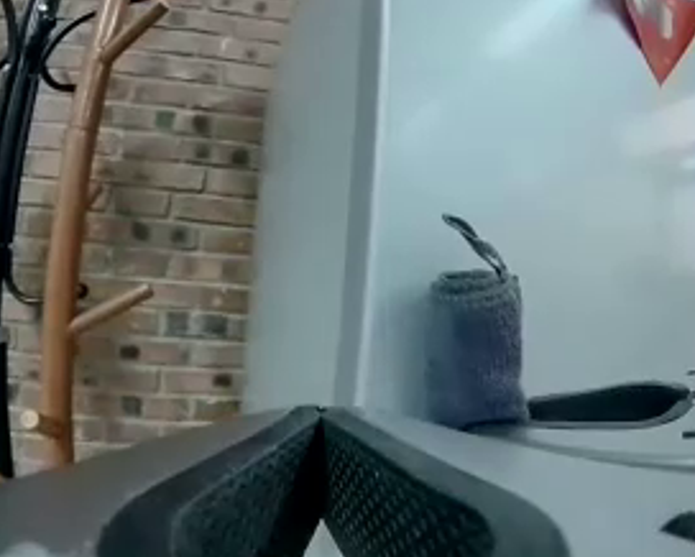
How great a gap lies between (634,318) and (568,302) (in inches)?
3.32

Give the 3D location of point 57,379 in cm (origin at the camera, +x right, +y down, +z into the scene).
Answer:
(-28.0, 10.8, 32.2)

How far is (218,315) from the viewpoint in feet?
2.477

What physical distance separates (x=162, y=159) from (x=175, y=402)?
1.617ft

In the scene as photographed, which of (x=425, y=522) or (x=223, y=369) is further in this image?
(x=223, y=369)

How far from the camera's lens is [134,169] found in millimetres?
673

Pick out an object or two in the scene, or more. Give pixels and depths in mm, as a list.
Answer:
- cloth (476, 348): 158 mm

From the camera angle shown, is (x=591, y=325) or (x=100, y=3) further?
(x=100, y=3)

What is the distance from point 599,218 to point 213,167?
68.3cm

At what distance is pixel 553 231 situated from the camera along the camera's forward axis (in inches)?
8.61

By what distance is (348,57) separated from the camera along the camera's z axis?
0.222 meters

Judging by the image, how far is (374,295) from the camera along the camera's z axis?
7.08 inches

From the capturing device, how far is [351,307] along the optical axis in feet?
0.640

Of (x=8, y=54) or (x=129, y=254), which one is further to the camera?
(x=129, y=254)

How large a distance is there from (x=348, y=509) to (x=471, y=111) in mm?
190

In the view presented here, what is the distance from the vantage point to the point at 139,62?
65.0 centimetres

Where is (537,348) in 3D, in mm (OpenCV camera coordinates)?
(112, 43, 221)

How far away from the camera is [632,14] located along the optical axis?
234 mm
